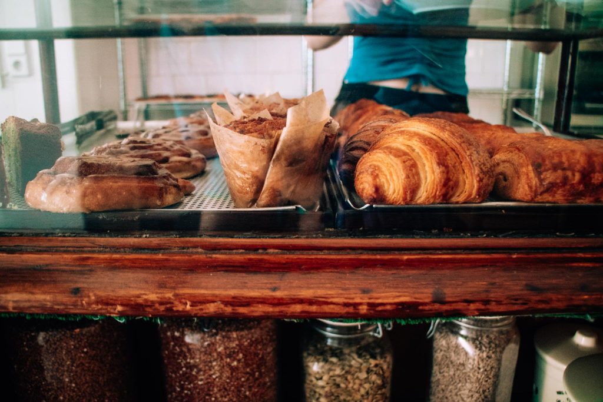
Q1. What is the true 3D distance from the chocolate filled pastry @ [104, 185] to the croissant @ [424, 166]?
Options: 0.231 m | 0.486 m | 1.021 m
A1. 0.231 m

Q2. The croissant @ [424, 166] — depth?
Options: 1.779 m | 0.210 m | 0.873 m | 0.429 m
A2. 0.429 m

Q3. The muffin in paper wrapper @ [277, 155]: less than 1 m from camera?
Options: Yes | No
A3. Yes

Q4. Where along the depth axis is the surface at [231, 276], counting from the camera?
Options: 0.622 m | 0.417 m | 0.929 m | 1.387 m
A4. 0.417 m

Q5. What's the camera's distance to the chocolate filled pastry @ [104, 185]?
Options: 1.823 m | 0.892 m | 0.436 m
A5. 0.436 m

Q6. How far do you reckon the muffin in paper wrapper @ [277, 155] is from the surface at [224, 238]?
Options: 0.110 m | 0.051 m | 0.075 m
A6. 0.075 m

